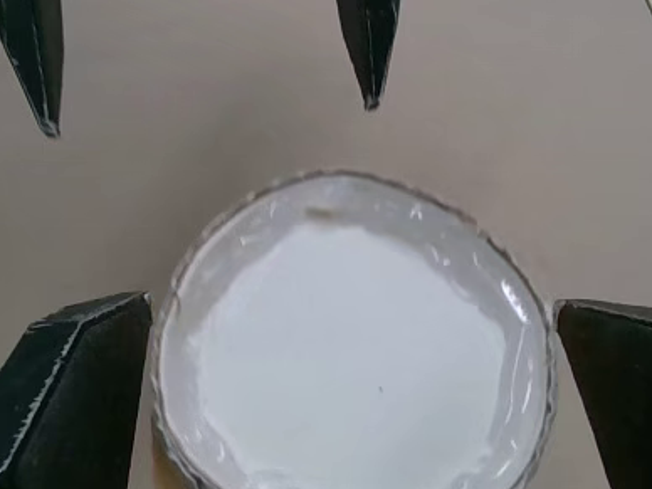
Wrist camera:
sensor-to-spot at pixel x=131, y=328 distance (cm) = 8.7
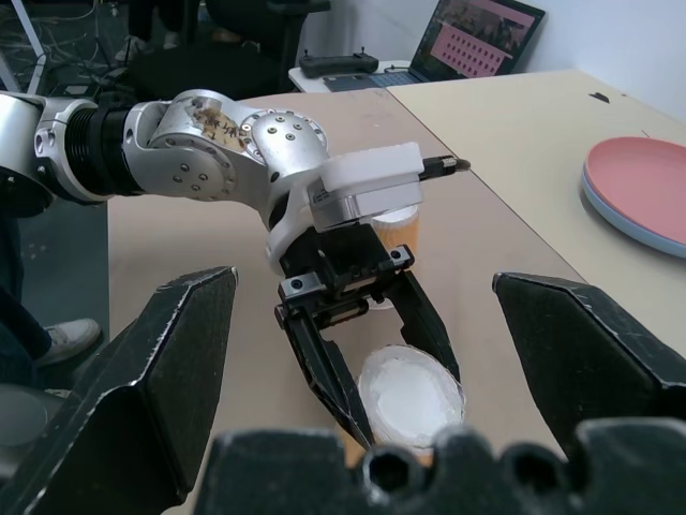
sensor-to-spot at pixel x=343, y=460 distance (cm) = 4.9
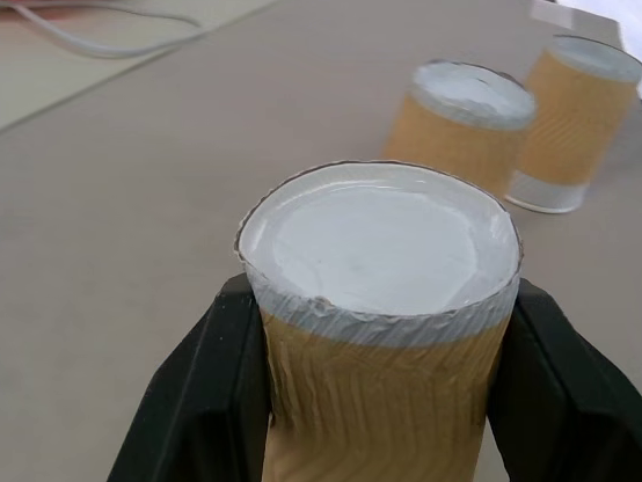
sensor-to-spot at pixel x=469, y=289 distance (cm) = 7.0
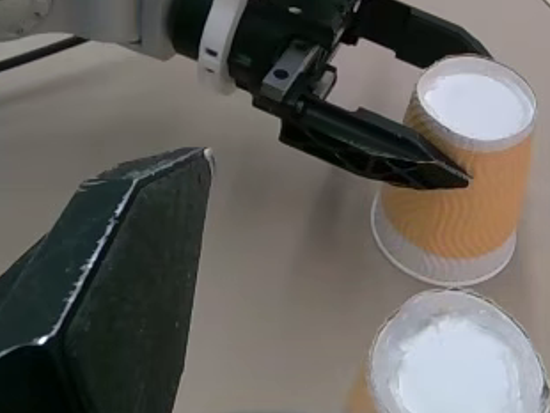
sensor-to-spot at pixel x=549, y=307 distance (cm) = 30.4
